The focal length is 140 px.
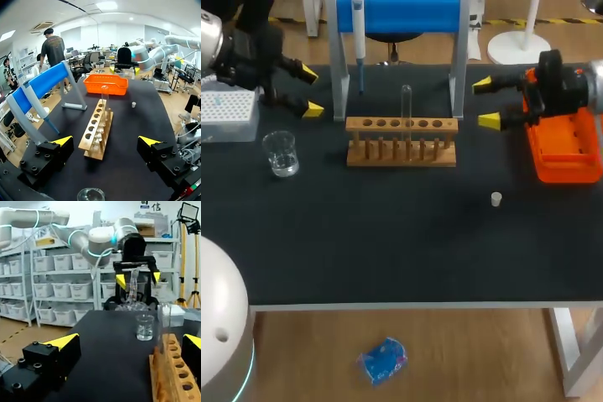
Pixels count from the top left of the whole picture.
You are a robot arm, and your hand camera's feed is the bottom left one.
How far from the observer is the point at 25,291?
7.792ft

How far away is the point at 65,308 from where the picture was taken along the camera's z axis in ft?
7.634

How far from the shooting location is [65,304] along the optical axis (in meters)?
2.499

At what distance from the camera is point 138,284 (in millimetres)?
1734

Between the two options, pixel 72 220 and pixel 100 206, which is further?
pixel 72 220

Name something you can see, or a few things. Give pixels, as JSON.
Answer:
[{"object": "rack", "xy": [173, 389]}]

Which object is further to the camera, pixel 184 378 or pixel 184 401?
pixel 184 378

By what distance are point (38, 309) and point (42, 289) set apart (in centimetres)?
39.5

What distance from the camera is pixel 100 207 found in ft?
7.224

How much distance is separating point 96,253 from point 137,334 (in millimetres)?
359

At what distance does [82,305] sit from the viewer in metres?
2.377

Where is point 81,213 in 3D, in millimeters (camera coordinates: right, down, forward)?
(-438, -1590, 2312)

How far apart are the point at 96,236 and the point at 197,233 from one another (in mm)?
1830

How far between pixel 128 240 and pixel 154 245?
2.013 metres

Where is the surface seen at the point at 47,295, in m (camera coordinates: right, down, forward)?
(-0.881, -0.088, 2.274)

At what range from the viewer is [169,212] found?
1925 millimetres

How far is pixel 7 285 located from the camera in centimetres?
250.0

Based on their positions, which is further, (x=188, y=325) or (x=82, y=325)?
(x=82, y=325)
